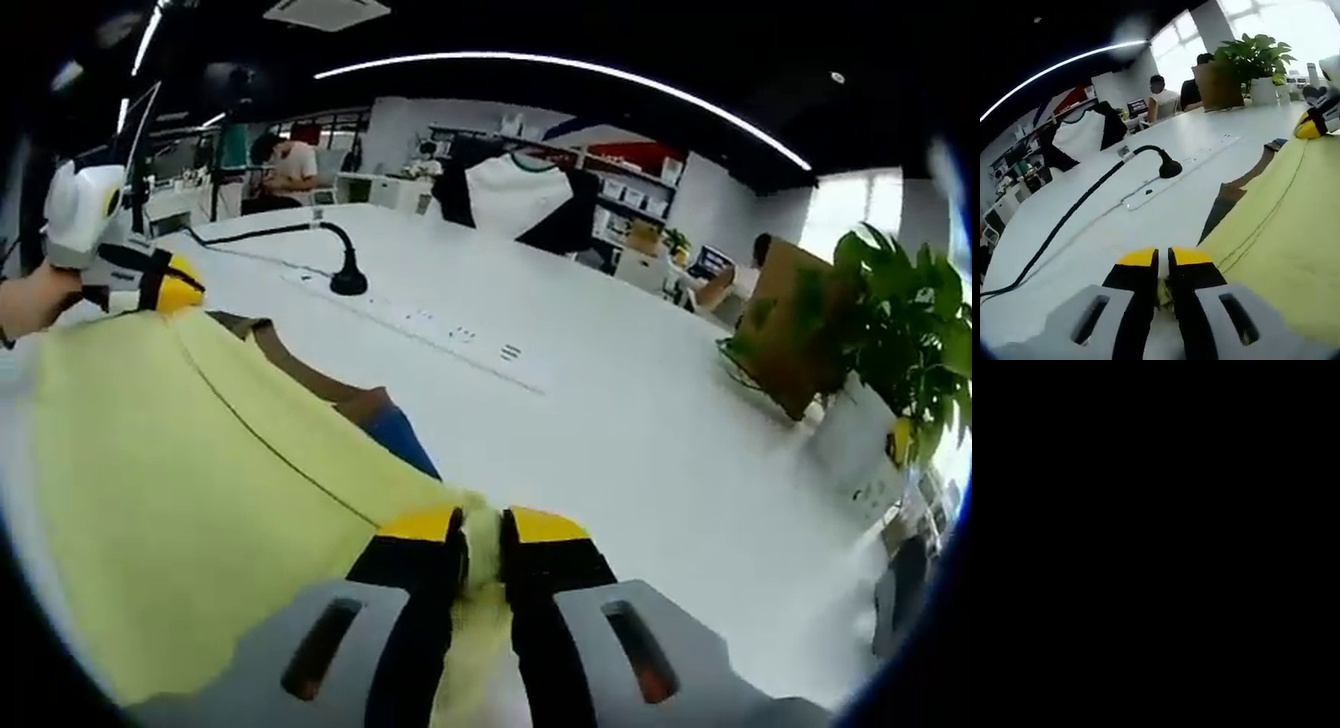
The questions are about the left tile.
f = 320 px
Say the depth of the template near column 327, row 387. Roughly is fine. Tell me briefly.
Relative to the camera, the template near column 327, row 387 sits at a depth of 0.17m.

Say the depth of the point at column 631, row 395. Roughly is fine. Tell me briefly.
Relative to the camera, the point at column 631, row 395 sits at a depth of 0.25m.

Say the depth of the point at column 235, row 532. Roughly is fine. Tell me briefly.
Relative to the camera, the point at column 235, row 532 sits at a depth of 0.08m.

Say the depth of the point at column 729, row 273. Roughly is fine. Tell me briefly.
Relative to the camera, the point at column 729, row 273 sits at a depth of 1.45m.

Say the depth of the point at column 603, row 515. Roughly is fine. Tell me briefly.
Relative to the camera, the point at column 603, row 515 sits at a depth of 0.14m.

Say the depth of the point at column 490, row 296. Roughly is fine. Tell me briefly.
Relative to the camera, the point at column 490, row 296 sits at a depth of 0.36m.

